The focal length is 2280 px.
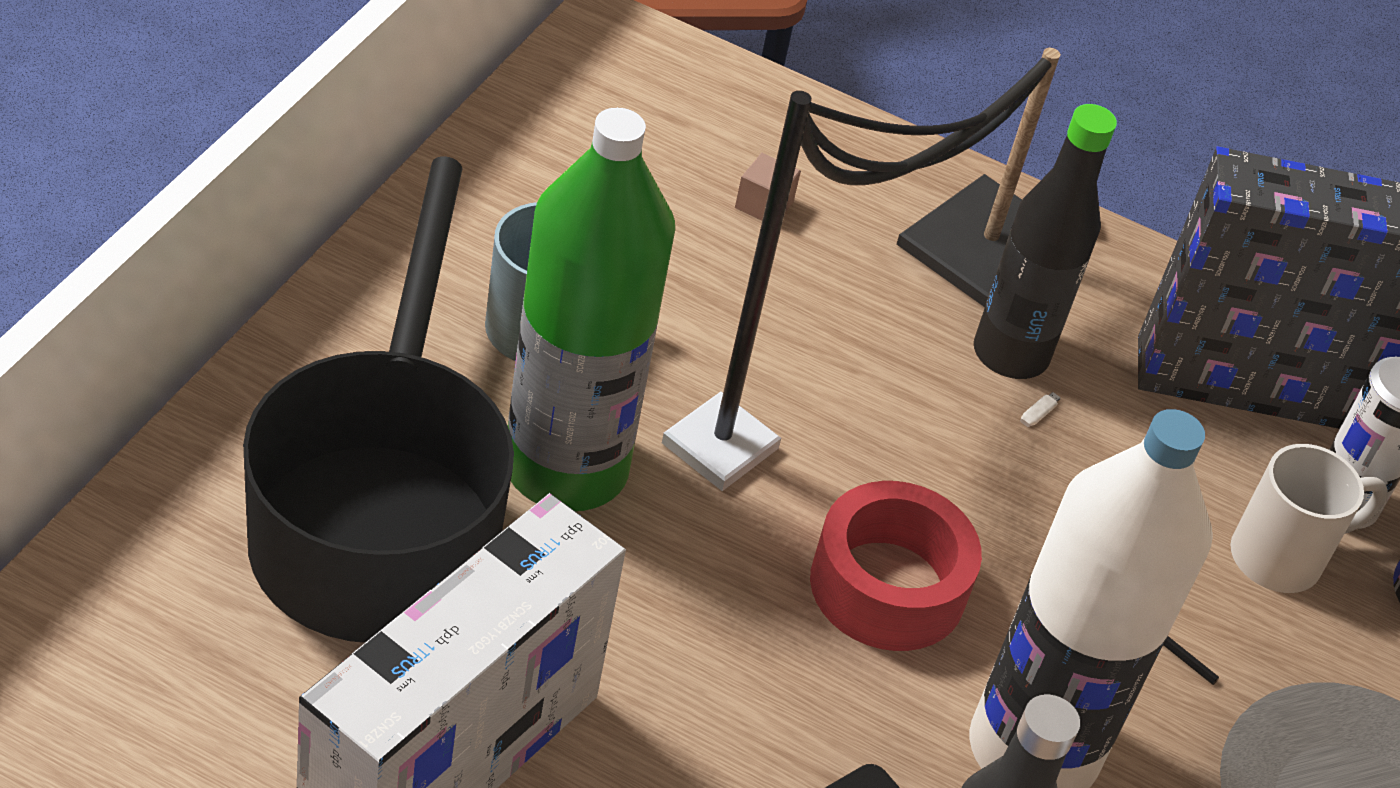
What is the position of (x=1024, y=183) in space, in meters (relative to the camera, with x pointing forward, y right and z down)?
(1.855, 0.264, -0.171)

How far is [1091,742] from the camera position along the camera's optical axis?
1.40m

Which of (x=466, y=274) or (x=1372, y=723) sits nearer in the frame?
(x=1372, y=723)

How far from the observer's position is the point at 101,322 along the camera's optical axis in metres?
1.46

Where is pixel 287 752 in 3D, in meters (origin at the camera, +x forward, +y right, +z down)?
(1.393, -0.252, 0.219)

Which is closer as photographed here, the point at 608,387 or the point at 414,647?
the point at 414,647

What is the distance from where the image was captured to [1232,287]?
5.337 ft

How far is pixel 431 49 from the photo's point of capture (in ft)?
5.75

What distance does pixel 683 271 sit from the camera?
1.73 m

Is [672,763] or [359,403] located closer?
[672,763]

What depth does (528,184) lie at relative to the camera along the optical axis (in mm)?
1768

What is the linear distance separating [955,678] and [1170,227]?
5.528ft

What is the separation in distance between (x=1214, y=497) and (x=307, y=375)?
656 mm

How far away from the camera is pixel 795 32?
3238 mm

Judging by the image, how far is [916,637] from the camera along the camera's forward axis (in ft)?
4.94

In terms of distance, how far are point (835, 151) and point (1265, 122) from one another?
1.96 meters

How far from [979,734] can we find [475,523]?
348mm

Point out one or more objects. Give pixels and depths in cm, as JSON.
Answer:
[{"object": "bottle", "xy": [589, 320], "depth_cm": 141.7}]
